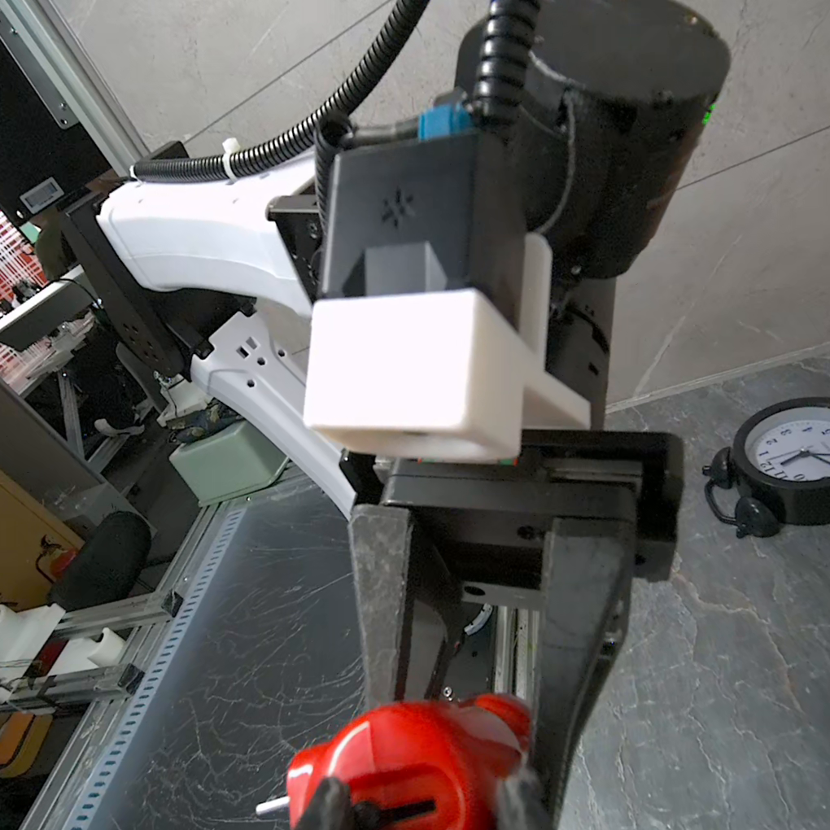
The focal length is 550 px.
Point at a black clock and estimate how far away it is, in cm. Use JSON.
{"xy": [814, 459], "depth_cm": 44.3}
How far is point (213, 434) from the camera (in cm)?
89.3
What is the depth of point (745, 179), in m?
0.543
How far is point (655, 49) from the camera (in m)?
0.134
